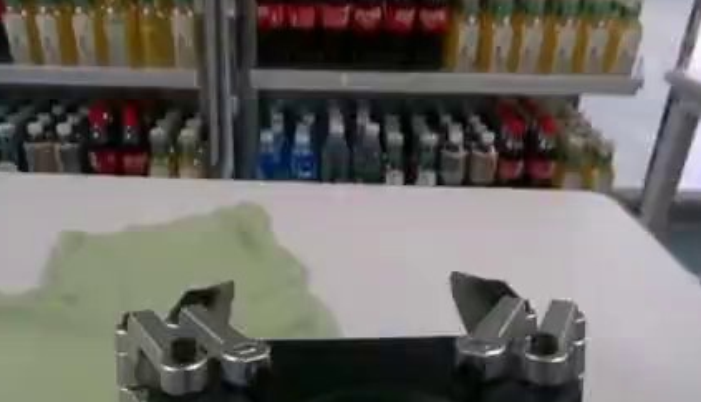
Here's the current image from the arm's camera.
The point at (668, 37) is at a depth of 173 cm.
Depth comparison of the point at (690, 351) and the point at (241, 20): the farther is the point at (241, 20).
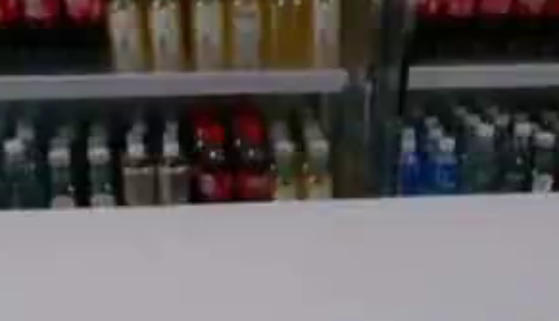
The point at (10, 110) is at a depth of 138 cm.
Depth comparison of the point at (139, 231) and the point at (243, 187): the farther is the point at (243, 187).
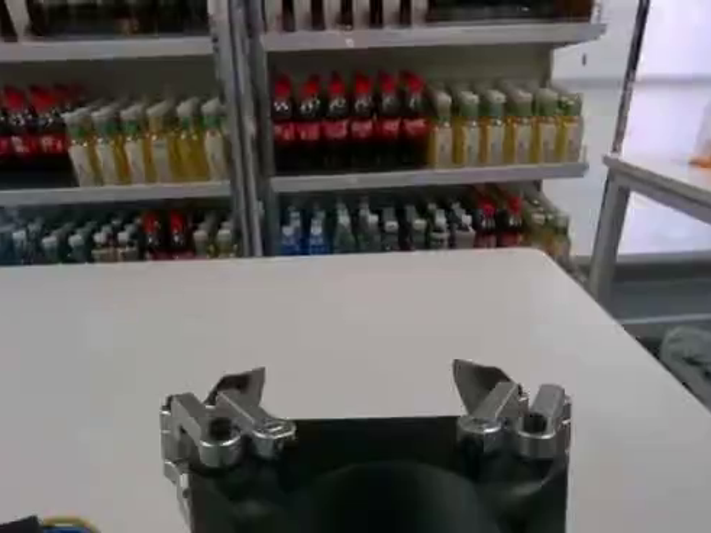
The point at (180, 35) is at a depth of 122 cm.
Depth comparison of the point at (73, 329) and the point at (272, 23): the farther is the point at (272, 23).
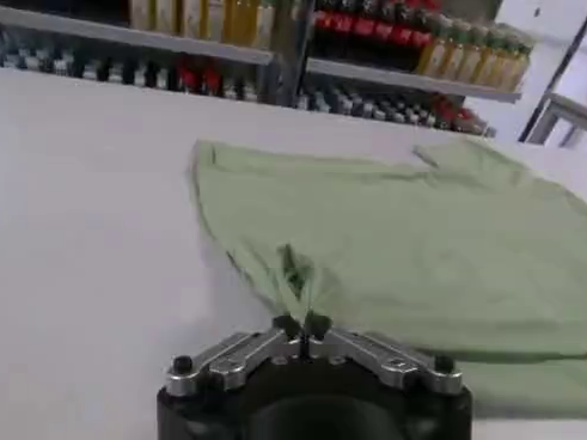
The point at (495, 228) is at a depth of 45 cm.
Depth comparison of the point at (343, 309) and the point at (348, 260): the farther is the point at (348, 260).
